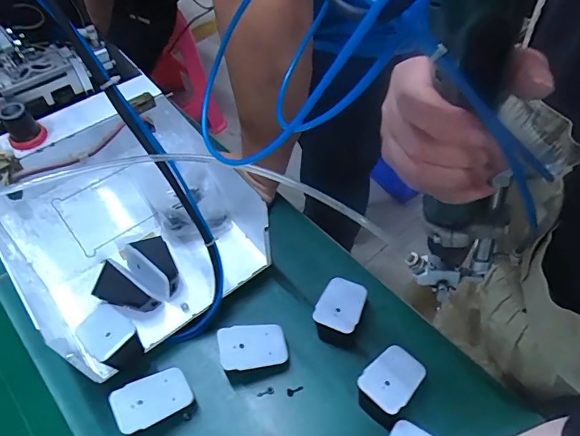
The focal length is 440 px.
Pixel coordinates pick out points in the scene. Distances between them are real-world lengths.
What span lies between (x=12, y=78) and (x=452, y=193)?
46.2cm

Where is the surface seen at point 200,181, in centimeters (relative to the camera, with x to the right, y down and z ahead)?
(-10.2, -4.2, 50.1)

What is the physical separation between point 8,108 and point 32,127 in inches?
1.04

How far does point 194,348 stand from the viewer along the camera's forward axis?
0.483 metres

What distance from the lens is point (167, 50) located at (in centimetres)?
134.6

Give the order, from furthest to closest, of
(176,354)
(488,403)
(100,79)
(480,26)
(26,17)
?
(26,17) > (176,354) > (488,403) > (100,79) > (480,26)

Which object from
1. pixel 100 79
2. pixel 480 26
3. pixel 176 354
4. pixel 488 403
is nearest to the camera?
pixel 480 26

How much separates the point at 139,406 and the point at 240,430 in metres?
0.100

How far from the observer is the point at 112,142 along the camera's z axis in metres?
0.494

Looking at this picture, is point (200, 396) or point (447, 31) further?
point (200, 396)

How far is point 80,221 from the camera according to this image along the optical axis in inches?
19.87

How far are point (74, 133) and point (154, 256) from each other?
0.510 ft

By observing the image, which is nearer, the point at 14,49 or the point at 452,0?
the point at 452,0

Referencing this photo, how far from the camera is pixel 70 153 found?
18.70 inches

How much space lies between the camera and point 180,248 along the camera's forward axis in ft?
1.720

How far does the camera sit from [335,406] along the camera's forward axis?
0.451 metres

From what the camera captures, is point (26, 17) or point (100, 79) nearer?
point (100, 79)

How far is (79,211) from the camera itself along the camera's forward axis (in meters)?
0.504

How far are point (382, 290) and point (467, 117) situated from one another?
1.157 feet

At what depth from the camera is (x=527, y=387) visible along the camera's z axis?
432 millimetres

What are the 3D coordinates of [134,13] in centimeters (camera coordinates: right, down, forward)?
(-41.4, -54.4, 116.0)

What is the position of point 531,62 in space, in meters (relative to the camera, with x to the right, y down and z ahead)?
(0.105, -0.067, 0.189)

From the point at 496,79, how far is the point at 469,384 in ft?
1.168
